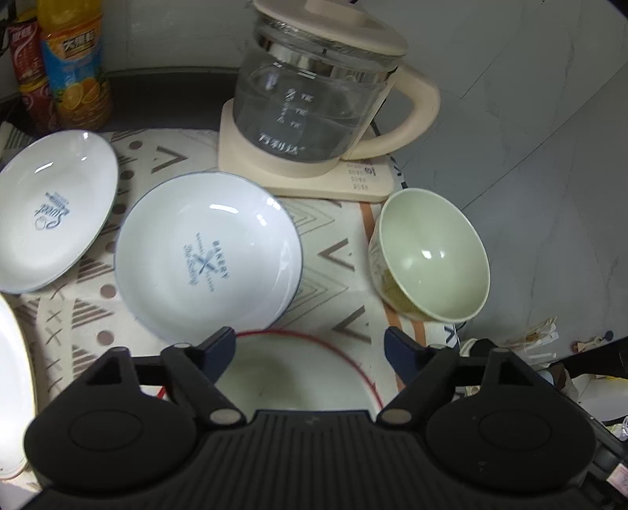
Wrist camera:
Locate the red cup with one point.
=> Red cup not found.
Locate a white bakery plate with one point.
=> <208, 254>
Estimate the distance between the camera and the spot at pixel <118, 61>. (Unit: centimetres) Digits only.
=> 26.7
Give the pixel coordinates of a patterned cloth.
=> <338, 250>
